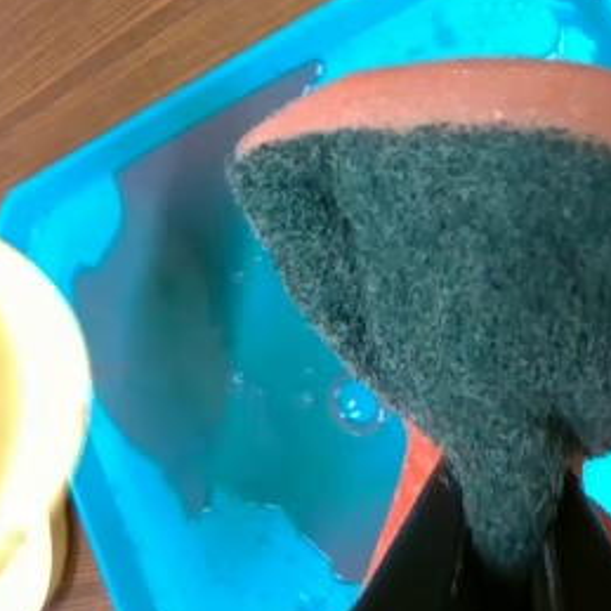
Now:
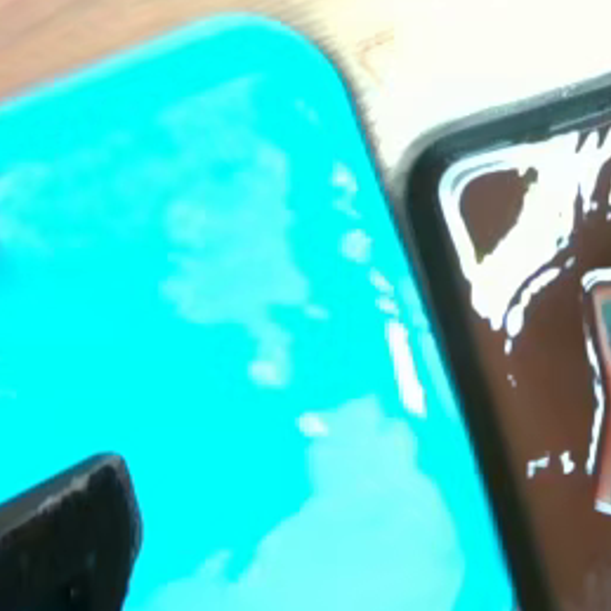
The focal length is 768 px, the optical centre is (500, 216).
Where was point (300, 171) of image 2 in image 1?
[605, 59]
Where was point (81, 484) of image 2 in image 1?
on the gripper
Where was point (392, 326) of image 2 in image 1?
out of view
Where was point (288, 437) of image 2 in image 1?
hidden
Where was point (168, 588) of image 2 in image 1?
hidden
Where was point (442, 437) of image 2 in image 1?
out of view
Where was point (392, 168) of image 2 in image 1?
out of view
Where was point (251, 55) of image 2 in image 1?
out of view
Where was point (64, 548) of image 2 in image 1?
on the gripper
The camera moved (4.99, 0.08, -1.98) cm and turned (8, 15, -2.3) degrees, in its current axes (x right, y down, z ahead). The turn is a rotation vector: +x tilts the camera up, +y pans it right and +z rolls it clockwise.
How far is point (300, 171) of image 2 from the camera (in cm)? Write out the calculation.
Match in image 1: (605, 59)
Lens distortion: small
Corrected for the turn = (605, 59) rotated by (-8, -15, 2.3) degrees = (406, 169)
Disparity in x = 406 - 300 = 106 px
Pixels from centre = 406 - 500 = -94 px
Depth = (focal length * move right - pixels from centre * move ahead) / disparity = (768 * 4.99 - (-94) * (-1.98)) / 106 = (3832.32 - 186.12) / 106 = 3646.2 / 106 = 34.4 cm
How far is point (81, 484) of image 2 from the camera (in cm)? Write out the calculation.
Match in image 1: it moves with the camera, so can't triangulate
Estimated depth ≈ 8.3 cm
